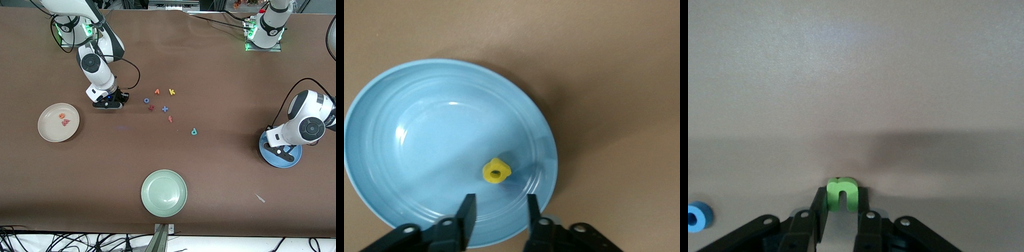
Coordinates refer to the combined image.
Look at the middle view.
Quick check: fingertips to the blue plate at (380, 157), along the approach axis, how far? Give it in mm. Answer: 37 millimeters.
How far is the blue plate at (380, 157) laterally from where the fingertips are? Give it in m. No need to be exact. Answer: Left: 0.12 meters.
